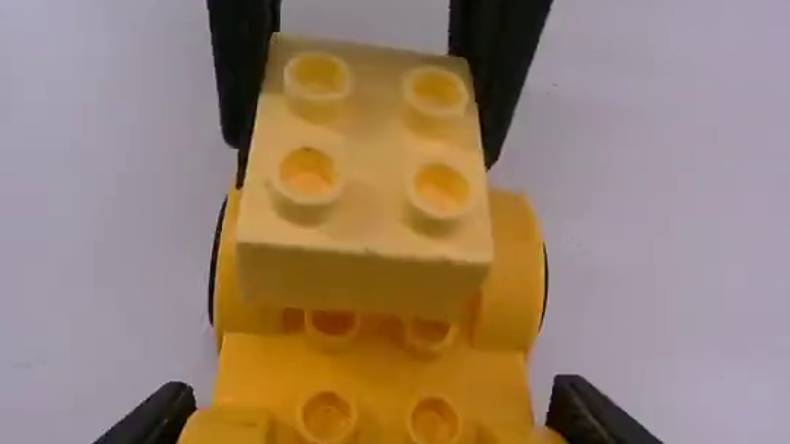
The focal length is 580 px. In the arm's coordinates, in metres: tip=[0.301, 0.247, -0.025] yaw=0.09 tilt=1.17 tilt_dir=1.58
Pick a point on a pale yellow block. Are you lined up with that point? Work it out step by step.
Pale yellow block: at (370, 152)
Where the gripper would land if lowered vertically: (379, 412)
Offset right in the image ≈ -0.008 m
Offset up in the image ≈ 0.020 m
Image right, in the arm's axes = (cos(yaw), sin(yaw)) = (cos(0.09), sin(0.09)) = (0.996, 0.090)
Image up, in the arm's axes = (-sin(yaw), cos(yaw)) = (-0.090, 0.996)
Move = offset right * image right + offset up * image up = -0.008 * (0.996, 0.090) + 0.020 * (-0.090, 0.996) = (-0.010, 0.019) m
Goal = tip + move = (0.301, 0.247) + (-0.010, 0.019) = (0.291, 0.266) m
Length of the move = sqrt((-0.010)^2 + 0.019^2) = 0.021 m
Lined up (within 0.02 m)? 0.021 >= 0.02, so no
